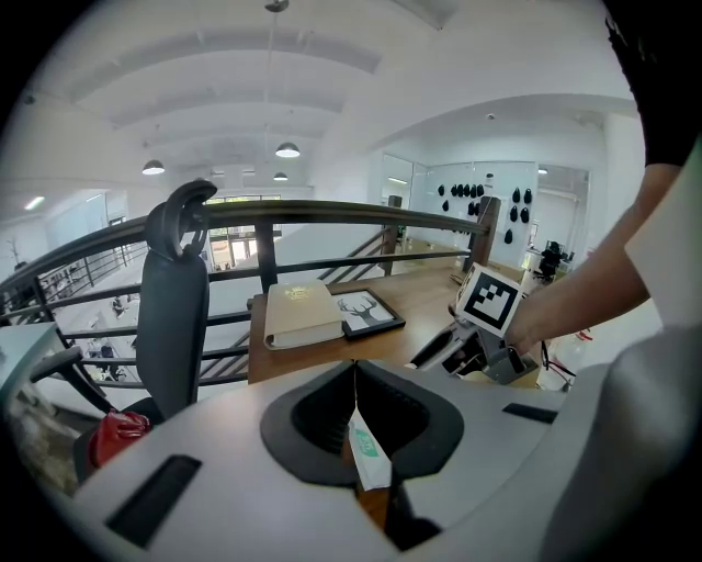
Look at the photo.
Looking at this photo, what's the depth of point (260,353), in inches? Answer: Maybe 11.1 in.
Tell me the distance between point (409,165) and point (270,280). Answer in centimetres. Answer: Best guess: 417.0 cm.
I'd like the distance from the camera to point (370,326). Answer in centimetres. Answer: Close to 36.8 cm.
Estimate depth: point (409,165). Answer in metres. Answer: About 3.309 m.
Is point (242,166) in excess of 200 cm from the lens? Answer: yes
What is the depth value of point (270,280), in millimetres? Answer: It's about 559 mm away.
